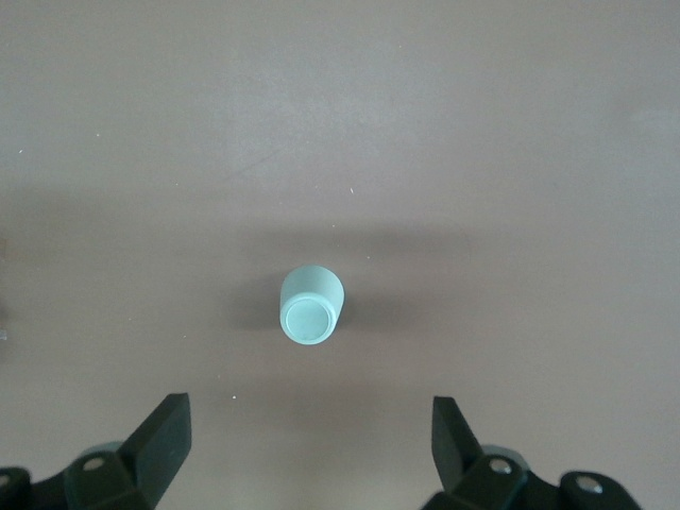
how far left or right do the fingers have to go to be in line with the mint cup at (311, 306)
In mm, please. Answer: Left: 18 mm
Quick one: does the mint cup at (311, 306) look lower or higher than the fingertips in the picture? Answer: Higher
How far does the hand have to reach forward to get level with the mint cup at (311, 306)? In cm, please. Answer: 24.6 cm
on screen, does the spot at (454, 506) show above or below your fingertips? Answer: Below
